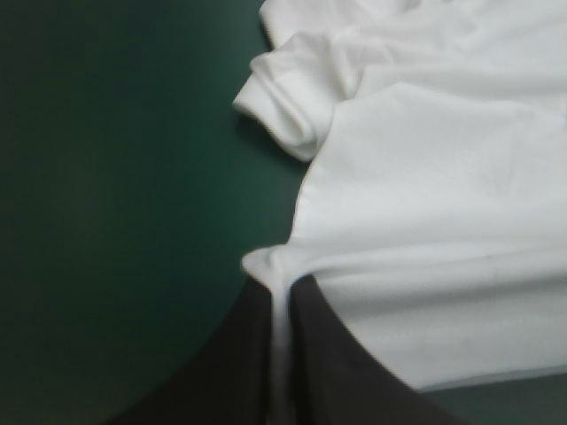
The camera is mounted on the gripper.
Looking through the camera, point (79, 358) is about 251mm away.
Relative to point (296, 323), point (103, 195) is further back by 204mm.
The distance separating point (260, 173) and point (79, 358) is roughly 156mm.
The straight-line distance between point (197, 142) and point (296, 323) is 241mm.
